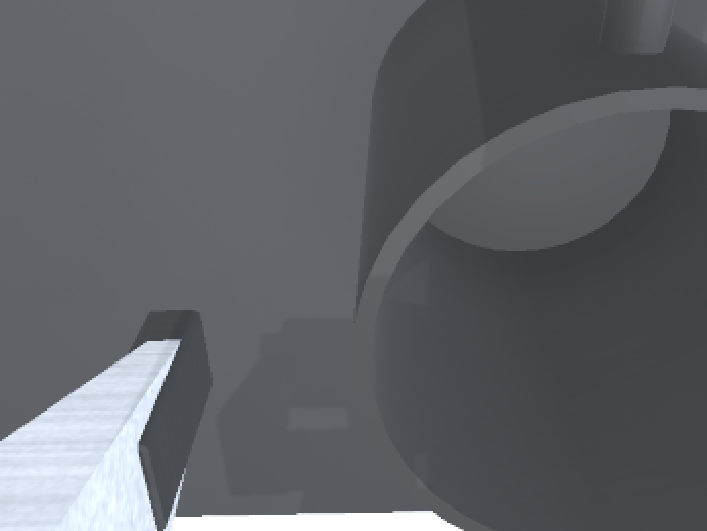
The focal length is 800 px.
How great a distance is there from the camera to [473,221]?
23.1 centimetres

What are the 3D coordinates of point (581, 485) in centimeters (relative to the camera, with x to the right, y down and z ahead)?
(4.4, 4.2, 15.2)

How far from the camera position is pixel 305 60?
21.4cm

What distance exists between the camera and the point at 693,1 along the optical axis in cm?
20.1

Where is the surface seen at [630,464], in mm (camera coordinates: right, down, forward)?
(54, 39, 154)

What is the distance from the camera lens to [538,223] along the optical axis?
0.754ft

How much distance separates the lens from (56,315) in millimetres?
258

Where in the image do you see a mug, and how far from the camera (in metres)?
(599, 235), 0.226 metres

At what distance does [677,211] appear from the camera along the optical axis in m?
0.200

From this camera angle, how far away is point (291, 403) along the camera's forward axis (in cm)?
27.1

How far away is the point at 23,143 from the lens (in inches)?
9.05
